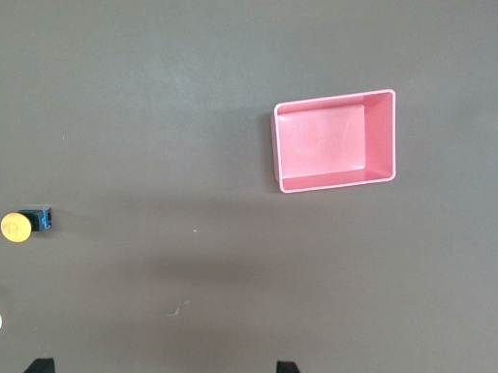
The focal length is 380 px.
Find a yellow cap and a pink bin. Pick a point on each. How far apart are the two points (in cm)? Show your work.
Yellow cap: at (15, 228), depth ≈ 48.4 cm
Pink bin: at (332, 140), depth ≈ 52.0 cm
Difference in the image plane ≈ 44.1 cm
Depth difference = 52.0 - 48.4 = 3.6 cm
Total distance = √(difference in the image plane² + depth difference²) = √(44.1² + 3.6²) = 44.2 cm
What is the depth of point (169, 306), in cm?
58.9
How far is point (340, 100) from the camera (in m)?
0.464
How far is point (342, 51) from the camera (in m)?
0.495
